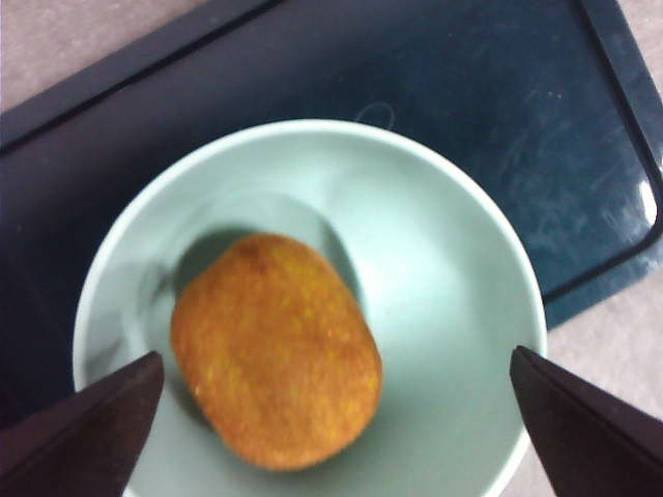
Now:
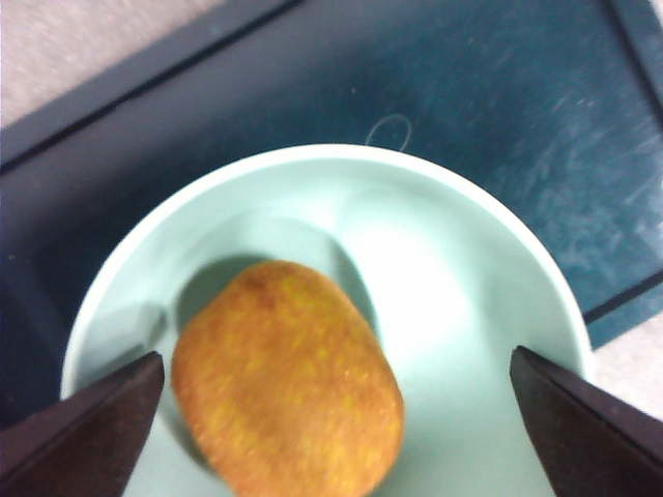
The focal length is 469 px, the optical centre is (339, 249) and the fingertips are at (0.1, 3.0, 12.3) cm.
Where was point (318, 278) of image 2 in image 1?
[306, 247]
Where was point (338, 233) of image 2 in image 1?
[326, 209]
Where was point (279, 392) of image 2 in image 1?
[269, 347]
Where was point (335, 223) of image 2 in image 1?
[323, 199]
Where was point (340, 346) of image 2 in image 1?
[325, 307]
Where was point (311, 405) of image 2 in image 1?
[298, 359]
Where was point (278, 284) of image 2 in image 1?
[269, 251]
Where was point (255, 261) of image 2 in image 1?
[249, 233]
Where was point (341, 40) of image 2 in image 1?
[331, 31]
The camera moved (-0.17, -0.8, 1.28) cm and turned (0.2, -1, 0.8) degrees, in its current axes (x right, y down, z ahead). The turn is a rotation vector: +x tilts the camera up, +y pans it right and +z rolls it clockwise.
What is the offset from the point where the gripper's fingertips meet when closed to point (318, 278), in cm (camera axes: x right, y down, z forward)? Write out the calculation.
Same point in image 1: (306, 247)
Lens distortion: small
Without the rotation = (306, 247) rotated by (-0.2, 1, -0.8) degrees = (314, 249)
Disparity in y = 249 - 278 = -29 px
Pixels from centre = 249 - 249 = 0 px
Depth = (focal length * move down - pixels from centre * move ahead) / disparity = (469 * (-0.8) - 0 * 1.28) / (-29) = (-375.2 - 0) / (-29) = -375.2 / (-29) = 12.9 cm
Right of the camera = (x - centre x) * depth / focal length = (318 - 339) * 12.9 / 469 = -0.6 cm
Down from the camera = (y - centre y) * depth / focal length = (278 - 249) * 12.9 / 469 = 0.8 cm
Offset = (right, down, depth) - fingertips = (-0.6, 0.8, 12.9) - (0.1, 3.0, 12.3) = (-0.7, -2.2, 0.6) cm
Would closing now pinch that exact spot? no
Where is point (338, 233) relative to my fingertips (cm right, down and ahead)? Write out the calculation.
Same point in image 1: (326, 209)
Lens distortion: small
Without the rotation = (326, 209) rotated by (-0.2, 1, -0.8) degrees = (334, 211)
Disparity in y = 211 - 233 = -22 px
Pixels from centre = 211 - 249 = -38 px
Depth = (focal length * move down - pixels from centre * move ahead) / disparity = (469 * (-0.8) - (-38) * 1.28) / (-22) = (-375.2 - (-48.64)) / (-22) = -326.56 / (-22) = 14.8 cm
Right of the camera = (x - centre x) * depth / focal length = (338 - 339) * 14.8 / 469 = 0.0 cm
Down from the camera = (y - centre y) * depth / focal length = (233 - 249) * 14.8 / 469 = -0.5 cm
Offset = (right, down, depth) - fingertips = (0.0, -0.5, 14.8) - (0.1, 3.0, 12.3) = (-0.1, -3.5, 2.5) cm
Would closing now pinch that exact spot? no
